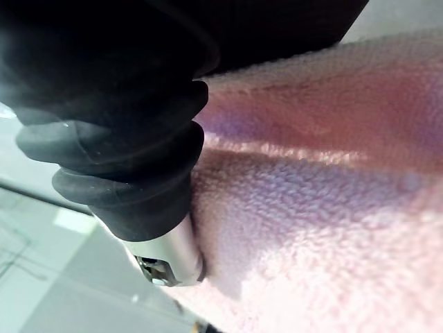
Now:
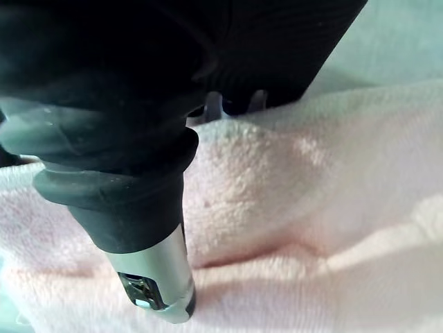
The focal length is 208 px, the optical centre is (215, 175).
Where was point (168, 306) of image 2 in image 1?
on the gripper
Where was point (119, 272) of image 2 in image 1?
on the gripper
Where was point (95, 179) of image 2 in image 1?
moved
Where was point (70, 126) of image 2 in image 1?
on the gripper
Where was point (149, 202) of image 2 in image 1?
on the gripper
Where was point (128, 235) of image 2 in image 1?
on the gripper
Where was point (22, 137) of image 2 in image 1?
on the gripper
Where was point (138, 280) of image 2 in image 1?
on the gripper
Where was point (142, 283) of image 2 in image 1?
on the gripper
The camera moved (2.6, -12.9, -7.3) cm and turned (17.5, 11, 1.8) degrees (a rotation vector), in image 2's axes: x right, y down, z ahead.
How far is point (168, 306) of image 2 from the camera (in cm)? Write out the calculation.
Match in image 1: it moves with the camera, so can't triangulate
Depth by eye ≈ 9.1 cm
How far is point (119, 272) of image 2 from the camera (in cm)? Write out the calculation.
Match in image 1: it moves with the camera, so can't triangulate
Depth by eye ≈ 7.5 cm
